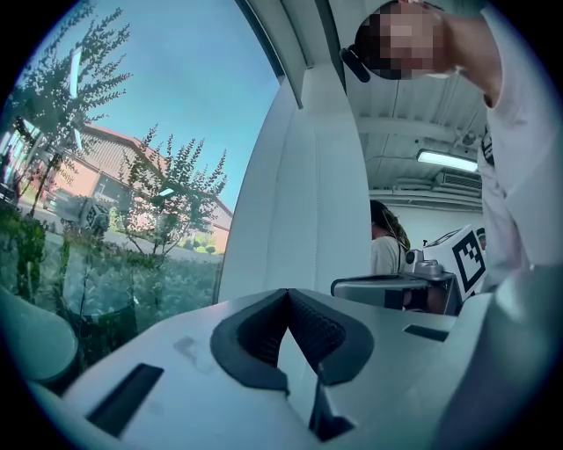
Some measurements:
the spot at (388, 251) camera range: 19.5 inches
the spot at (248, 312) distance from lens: 2.6 inches
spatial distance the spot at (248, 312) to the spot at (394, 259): 26.4 inches
